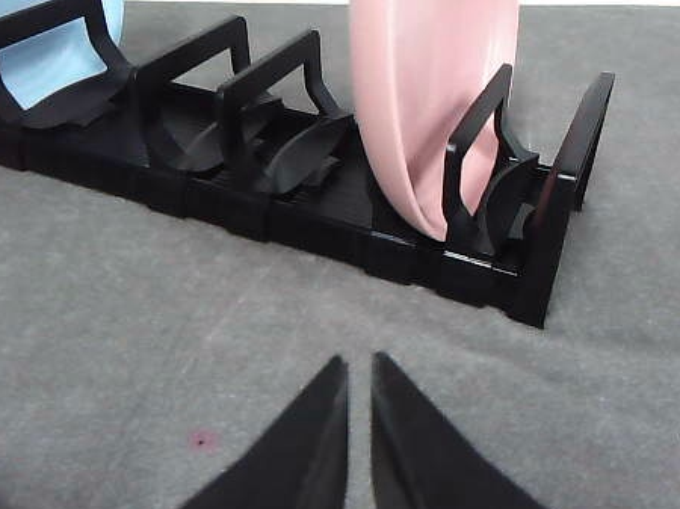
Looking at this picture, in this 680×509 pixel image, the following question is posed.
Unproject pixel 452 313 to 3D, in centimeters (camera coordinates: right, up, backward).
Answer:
(5.1, -2.7, -31.3)

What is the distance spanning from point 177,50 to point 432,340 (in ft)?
0.672

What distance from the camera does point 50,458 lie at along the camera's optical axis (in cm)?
24.9

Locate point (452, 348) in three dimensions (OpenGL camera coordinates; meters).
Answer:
(0.048, -0.040, -0.295)

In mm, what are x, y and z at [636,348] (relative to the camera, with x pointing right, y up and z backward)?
(129, -40, -297)

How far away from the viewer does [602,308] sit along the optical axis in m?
0.317

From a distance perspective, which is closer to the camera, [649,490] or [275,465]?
[275,465]

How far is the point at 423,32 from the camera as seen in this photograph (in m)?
0.326

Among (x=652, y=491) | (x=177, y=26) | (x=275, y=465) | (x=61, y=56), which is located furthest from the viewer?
(x=177, y=26)

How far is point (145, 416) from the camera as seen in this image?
10.39 inches

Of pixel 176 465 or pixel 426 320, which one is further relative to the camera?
pixel 426 320

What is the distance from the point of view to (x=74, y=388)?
27.4 centimetres

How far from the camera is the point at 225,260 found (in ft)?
1.119

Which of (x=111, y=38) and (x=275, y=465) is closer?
(x=275, y=465)

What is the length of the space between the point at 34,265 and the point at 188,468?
5.82 inches

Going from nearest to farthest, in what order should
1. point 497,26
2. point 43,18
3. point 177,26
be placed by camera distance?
point 497,26 → point 43,18 → point 177,26

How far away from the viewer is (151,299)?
31.7 cm

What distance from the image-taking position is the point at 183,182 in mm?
356

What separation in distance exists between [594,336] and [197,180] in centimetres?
20.7

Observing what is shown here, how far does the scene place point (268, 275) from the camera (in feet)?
1.092

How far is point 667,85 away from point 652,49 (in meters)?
0.087

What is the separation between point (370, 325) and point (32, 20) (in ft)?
0.920

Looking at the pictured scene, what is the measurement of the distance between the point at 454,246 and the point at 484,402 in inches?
2.85
